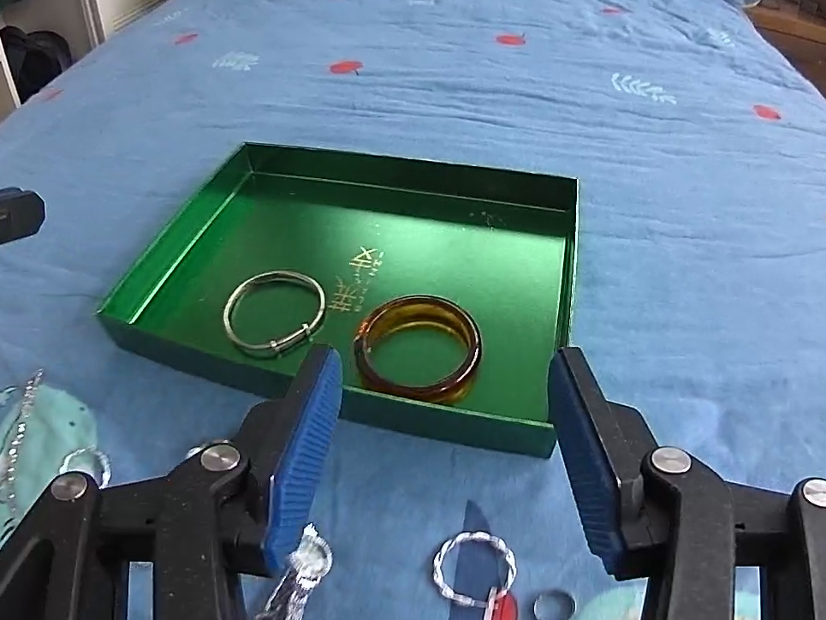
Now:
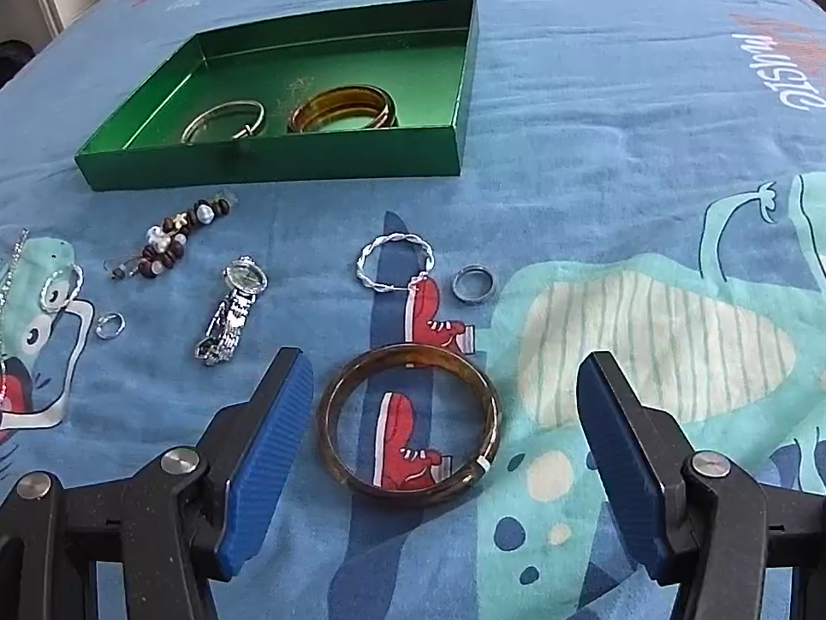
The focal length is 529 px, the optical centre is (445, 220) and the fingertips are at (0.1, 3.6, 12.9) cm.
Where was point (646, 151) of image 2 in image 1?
[738, 438]
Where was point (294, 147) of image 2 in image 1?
[368, 402]
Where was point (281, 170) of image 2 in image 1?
[346, 409]
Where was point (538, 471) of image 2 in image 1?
out of view
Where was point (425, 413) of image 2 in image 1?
out of view
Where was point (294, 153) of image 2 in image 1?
[366, 406]
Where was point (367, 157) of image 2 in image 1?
[453, 431]
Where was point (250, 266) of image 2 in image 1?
[313, 539]
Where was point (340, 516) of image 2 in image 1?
out of view
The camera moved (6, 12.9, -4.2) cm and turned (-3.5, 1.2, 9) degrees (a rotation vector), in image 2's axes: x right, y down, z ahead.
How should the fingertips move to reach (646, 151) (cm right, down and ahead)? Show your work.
Match in image 1: (738, 438)
Lens distortion: too large to triangulate
Estimated depth ≈ 31.0 cm
Right of the camera ≈ 12.5 cm
Down from the camera ≈ -4.3 cm
From the fingertips = (right, down, depth) - fingertips = (12.5, -4.3, 31.0) - (0.1, 3.6, 12.9) = (12.4, -7.9, 18.1) cm
Would closing now pinch that exact spot? no
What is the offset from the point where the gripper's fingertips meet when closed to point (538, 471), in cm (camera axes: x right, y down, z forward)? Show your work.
Match in image 1: out of view, so can't triangulate
Estimated depth ≈ 18.0 cm
Right of the camera ≈ 3.5 cm
Down from the camera ≈ 9.4 cm
From the fingertips = (right, down, depth) - fingertips = (3.5, 9.4, 18.0) - (0.1, 3.6, 12.9) = (3.4, 5.8, 5.1) cm
Would closing now pinch that exact spot? no
